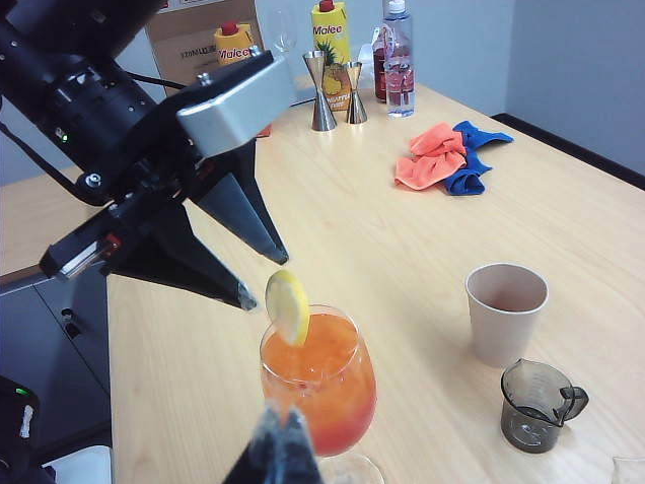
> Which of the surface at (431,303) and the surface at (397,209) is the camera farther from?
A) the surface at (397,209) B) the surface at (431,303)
A
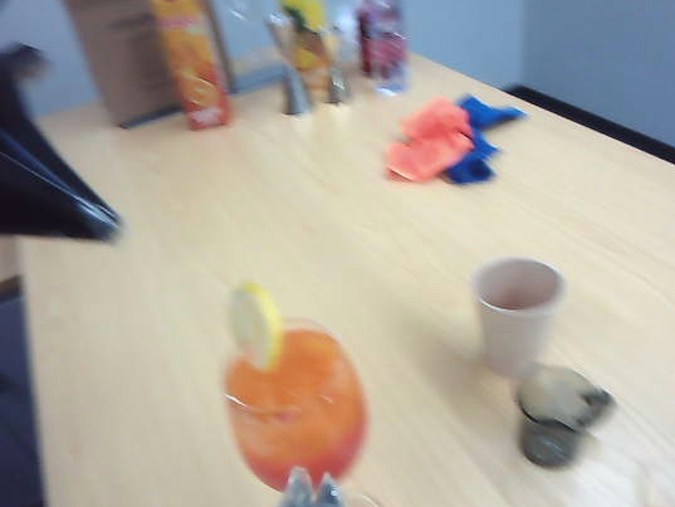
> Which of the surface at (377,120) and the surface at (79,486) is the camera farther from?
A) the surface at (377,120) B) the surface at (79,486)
A
